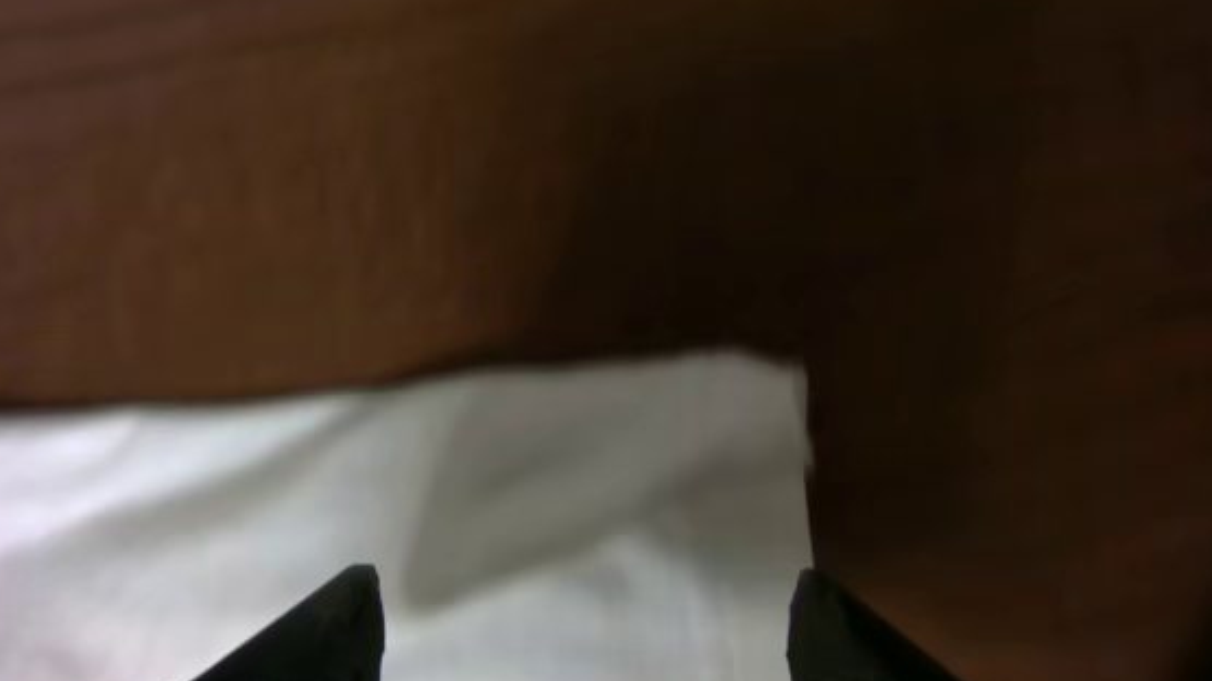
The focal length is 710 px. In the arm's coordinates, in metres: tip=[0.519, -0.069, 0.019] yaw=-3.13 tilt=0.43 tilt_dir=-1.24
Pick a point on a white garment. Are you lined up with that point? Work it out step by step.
White garment: pixel (566, 503)
Spot straight below the gripper: (608, 568)
Gap right in the image ≈ -0.007 m
Gap up in the image ≈ 0.010 m
Image right, in the arm's axes = (cos(yaw), sin(yaw)) = (cos(-3.13), sin(-3.13)) = (-1.000, -0.012)
Image up, in the arm's axes = (-sin(yaw), cos(yaw)) = (0.012, -1.000)
Move = gap right × image right + gap up × image up = -0.007 × (-1.000, -0.012) + 0.010 × (0.012, -1.000) = (0.007, -0.010) m
New position = tip + move = (0.519, -0.069) + (0.007, -0.010) = (0.526, -0.079) m
Length of the move = √(0.007² + (-0.010)²) = 0.012 m
Lined up (within 0.02 m)? 0.012 < 0.02, so yes
